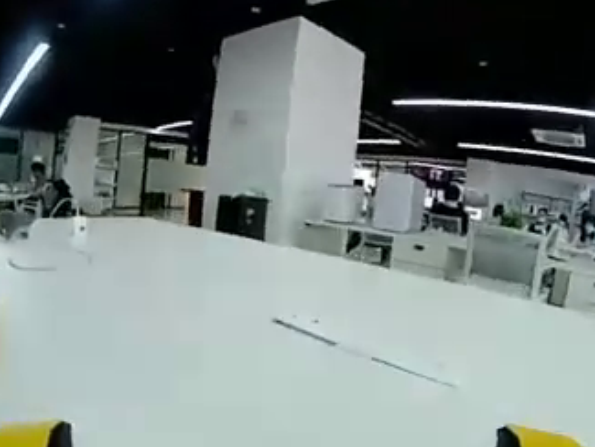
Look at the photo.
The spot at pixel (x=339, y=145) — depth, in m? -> As far as I can tell, the spot at pixel (x=339, y=145) is 3.68 m from the camera.
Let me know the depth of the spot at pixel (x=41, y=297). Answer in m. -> The distance from the camera to the spot at pixel (x=41, y=297) is 0.53 m.
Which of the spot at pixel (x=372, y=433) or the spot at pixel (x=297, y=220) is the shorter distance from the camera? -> Out of the spot at pixel (x=372, y=433) and the spot at pixel (x=297, y=220), closest to the camera is the spot at pixel (x=372, y=433).
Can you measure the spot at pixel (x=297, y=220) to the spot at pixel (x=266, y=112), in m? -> The distance of the spot at pixel (x=297, y=220) from the spot at pixel (x=266, y=112) is about 1.00 m.
